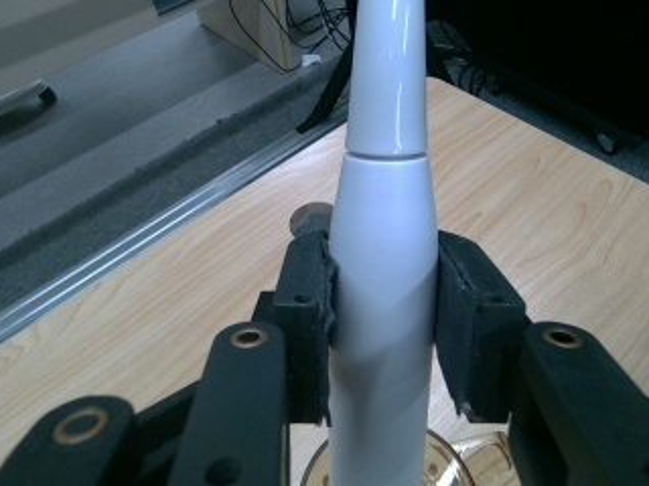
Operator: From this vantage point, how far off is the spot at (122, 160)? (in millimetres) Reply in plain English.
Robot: The estimated depth of the spot at (122, 160) from the camera is 1390 mm.
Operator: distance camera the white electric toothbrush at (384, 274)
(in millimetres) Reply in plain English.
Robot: The white electric toothbrush at (384, 274) lies at roughly 89 mm from the camera.
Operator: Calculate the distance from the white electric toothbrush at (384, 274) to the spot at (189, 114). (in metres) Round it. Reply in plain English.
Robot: Measured in 3D, the distance from the white electric toothbrush at (384, 274) to the spot at (189, 114) is 1.55 m.
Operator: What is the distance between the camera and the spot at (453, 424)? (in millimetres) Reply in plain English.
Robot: From the viewpoint of this photo, the spot at (453, 424) is 291 mm away.
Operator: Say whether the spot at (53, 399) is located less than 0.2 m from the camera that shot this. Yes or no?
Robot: No.
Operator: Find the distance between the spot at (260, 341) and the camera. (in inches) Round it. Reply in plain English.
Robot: From the lens, the spot at (260, 341) is about 3 in away.
